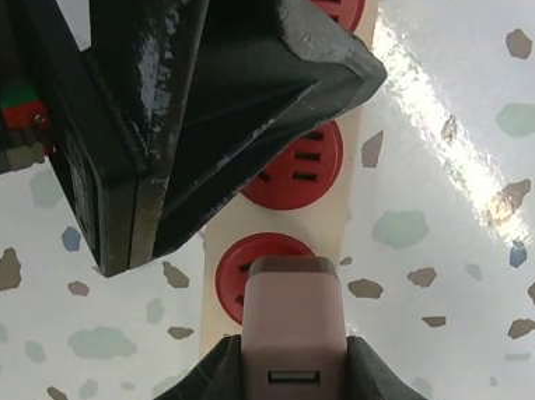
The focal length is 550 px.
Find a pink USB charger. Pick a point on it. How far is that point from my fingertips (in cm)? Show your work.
Where the fingertips would meet: at (294, 350), depth ≈ 14.9 cm
Pink USB charger: at (293, 325), depth ≈ 13.0 cm
Forward = object depth - fingertip depth = 13.0 - 14.9 = -1.9 cm
Right of the fingertips ≈ 0.0 cm
Down from the fingertips ≈ -0.8 cm
Distance = √(forward² + right² + down²) = √((-1.9)² + 0.0² + (-0.8)²) = 2.1 cm
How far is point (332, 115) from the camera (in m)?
0.145
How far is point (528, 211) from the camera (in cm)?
20.8
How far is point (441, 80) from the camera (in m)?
0.189
